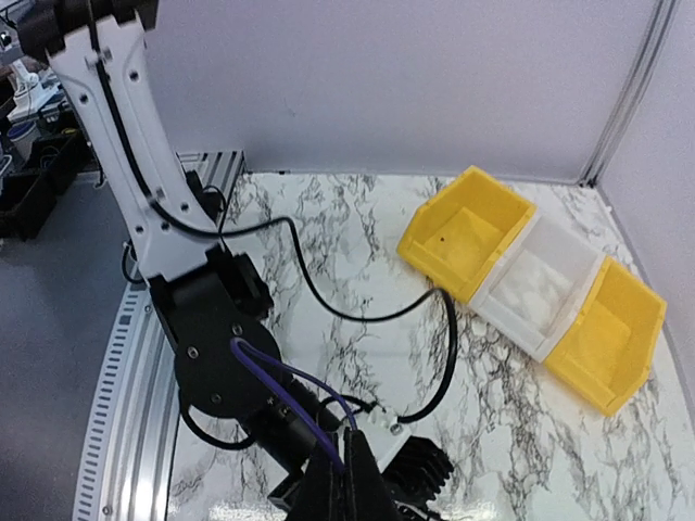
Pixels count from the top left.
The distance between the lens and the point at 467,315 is 18.4 in.
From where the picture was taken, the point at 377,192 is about 24.0 in away.
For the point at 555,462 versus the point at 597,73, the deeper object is the point at 597,73.
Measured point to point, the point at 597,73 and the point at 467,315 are 19.9 in apart.
